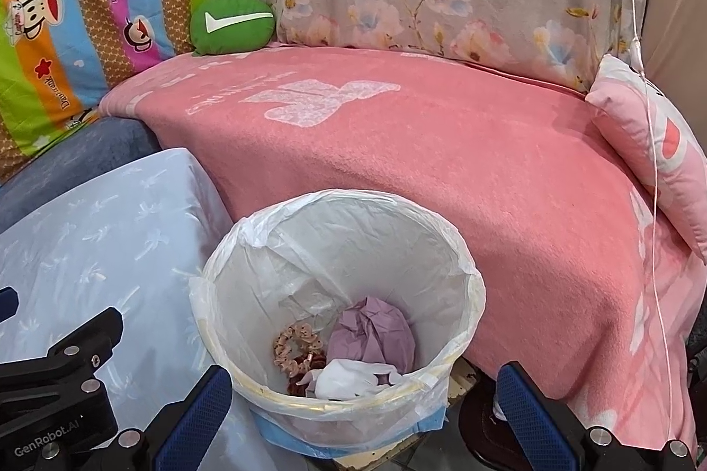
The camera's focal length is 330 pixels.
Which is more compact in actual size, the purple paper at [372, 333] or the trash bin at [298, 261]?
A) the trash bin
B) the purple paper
B) the purple paper

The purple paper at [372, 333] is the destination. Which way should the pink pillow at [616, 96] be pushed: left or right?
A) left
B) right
A) left

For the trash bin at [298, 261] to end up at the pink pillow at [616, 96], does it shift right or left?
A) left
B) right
B) right

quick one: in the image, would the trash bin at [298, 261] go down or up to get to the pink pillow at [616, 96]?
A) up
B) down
A) up

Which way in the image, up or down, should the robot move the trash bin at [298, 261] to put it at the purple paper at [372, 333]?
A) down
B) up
A) down

